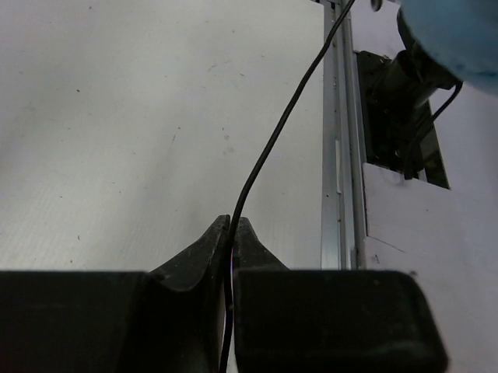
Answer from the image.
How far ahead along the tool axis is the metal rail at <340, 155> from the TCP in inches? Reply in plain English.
Approximately 7 inches.
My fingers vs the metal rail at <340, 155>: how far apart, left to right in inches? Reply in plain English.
About 4 inches to the right.
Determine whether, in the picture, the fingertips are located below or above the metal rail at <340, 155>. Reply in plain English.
The fingertips appear below the metal rail at <340, 155> in the picture.
